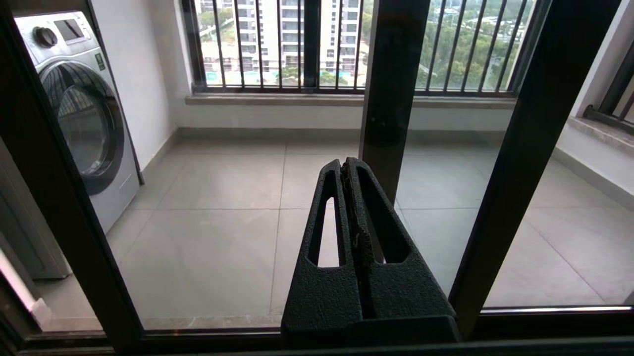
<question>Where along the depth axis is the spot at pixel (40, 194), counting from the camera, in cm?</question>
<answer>55.6 cm</answer>
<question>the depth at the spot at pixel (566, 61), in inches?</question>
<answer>16.8 in</answer>
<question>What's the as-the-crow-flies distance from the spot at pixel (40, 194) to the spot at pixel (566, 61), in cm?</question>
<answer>86.7 cm</answer>
